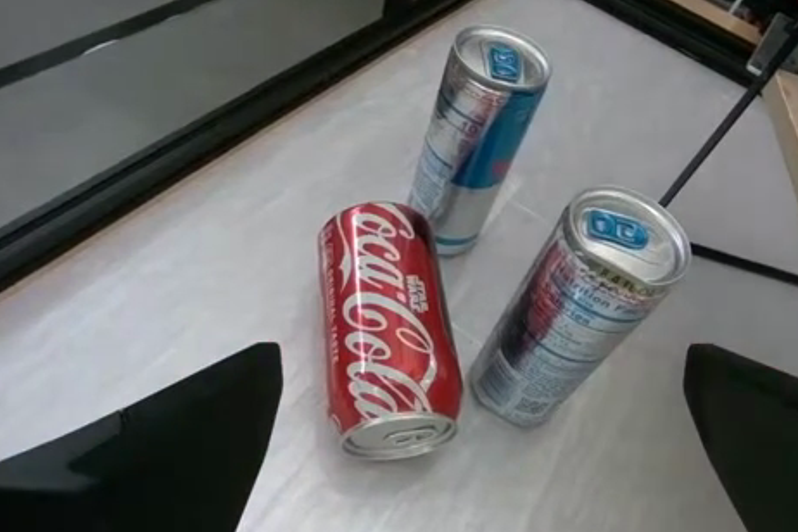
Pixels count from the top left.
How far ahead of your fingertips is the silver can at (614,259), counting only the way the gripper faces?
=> 0.11 m or so.
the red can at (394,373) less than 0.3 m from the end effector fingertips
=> Yep.
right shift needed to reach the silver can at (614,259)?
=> Yep.
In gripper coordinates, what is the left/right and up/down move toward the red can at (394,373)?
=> Go 0.02 m left and 0.07 m down.
